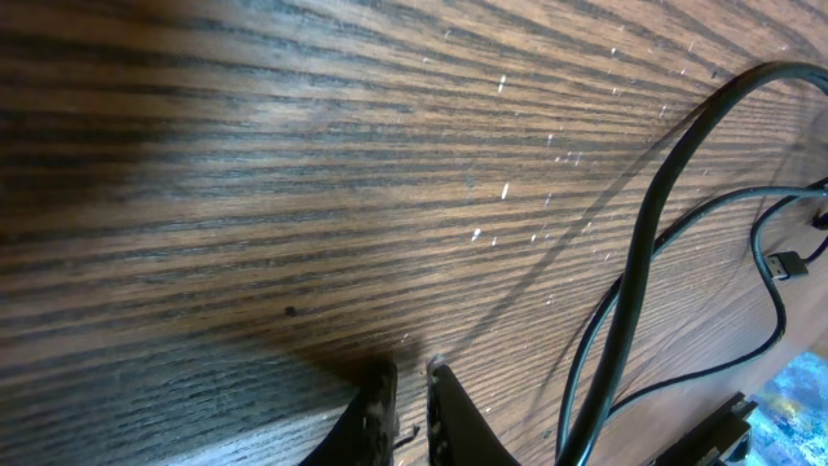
1. Relative to where the hand is now, is the plug at pixel (785, 264) left or right?
right
2. Tell me how much farther the gripper must advance to line up with the plug at pixel (785, 264). I need it in cm.
13.5
